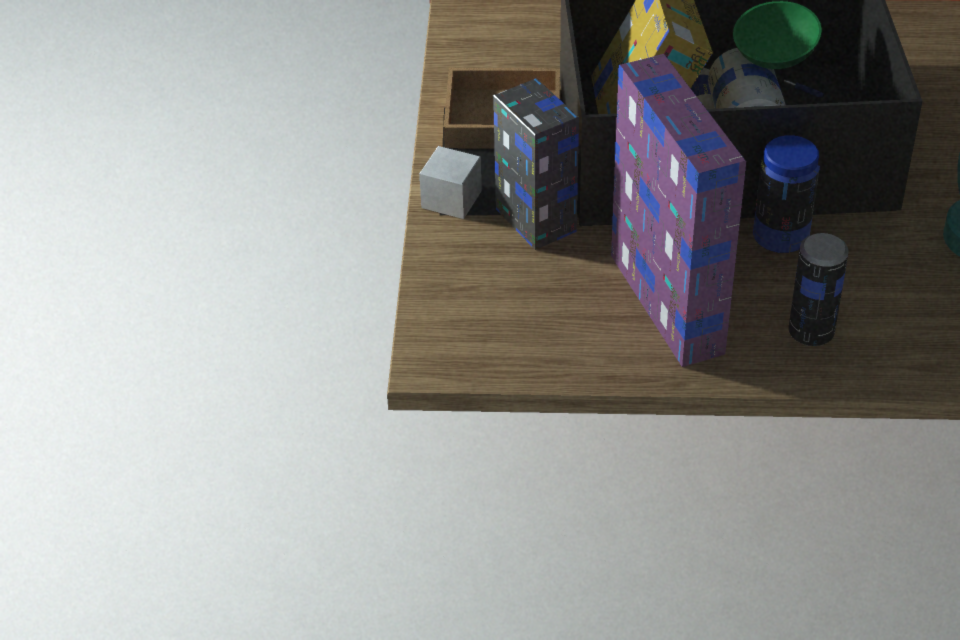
| the box seen at <675, 208> vs point <149, 125> nearer camera | the box seen at <675, 208> |
| distance between the box seen at <675, 208> and the bowl seen at <777, 34> | 0.5 m |
| distance from the can seen at <818, 289> to the block seen at <450, 182> | 0.5 m |
| point <404, 185> or the can seen at <818, 289> farther away | point <404, 185> |
